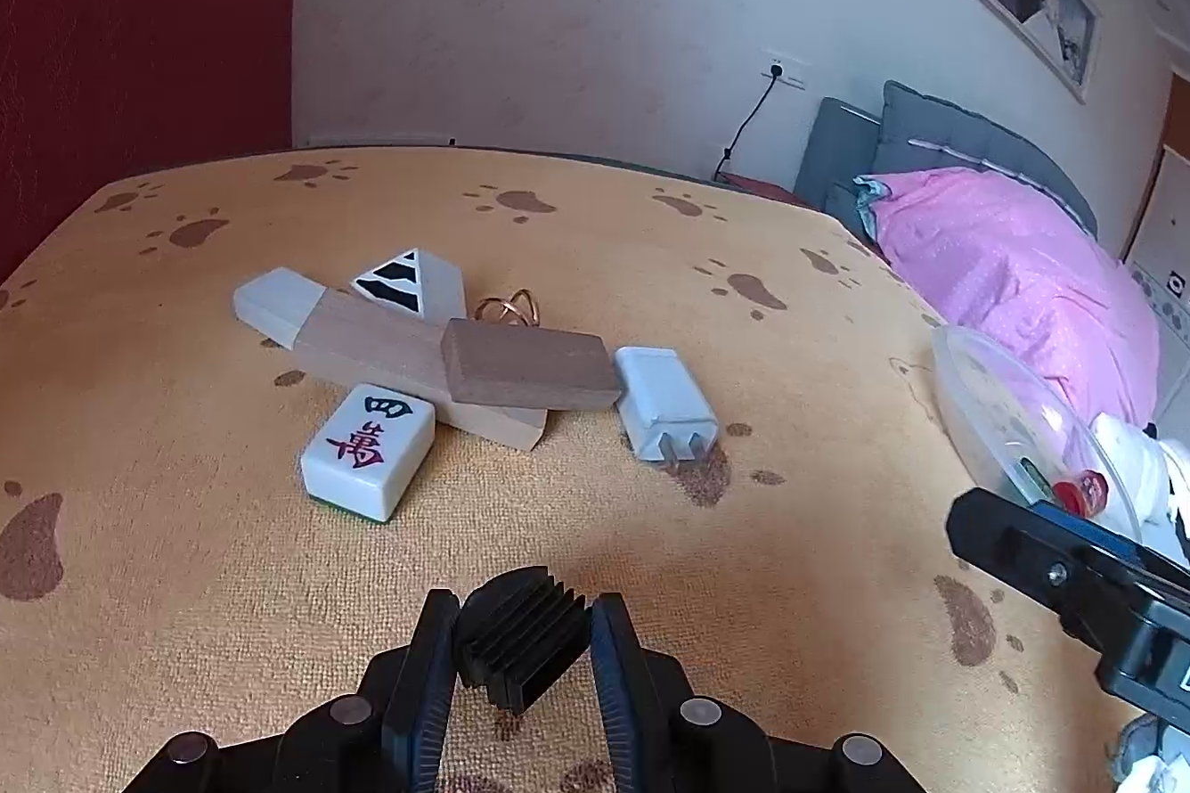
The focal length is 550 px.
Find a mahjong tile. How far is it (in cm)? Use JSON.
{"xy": [370, 450], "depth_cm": 15.7}
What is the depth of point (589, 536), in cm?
17.2
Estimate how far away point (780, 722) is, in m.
0.135
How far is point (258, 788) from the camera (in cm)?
6.5
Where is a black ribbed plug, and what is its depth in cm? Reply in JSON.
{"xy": [520, 638], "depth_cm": 11.0}
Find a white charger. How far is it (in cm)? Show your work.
Position in the image: (664, 402)
Edges: (618, 407), (705, 400)
Span in pixels = √((705 - 618)² + (407 - 400)²) = 87 px
Physical span ≈ 3.2 cm
Depth = focal length × physical span / span in pixels = 550 × 3.2 / 87 = 20.2 cm
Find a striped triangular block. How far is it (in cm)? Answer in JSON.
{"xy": [409, 281], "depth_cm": 20.4}
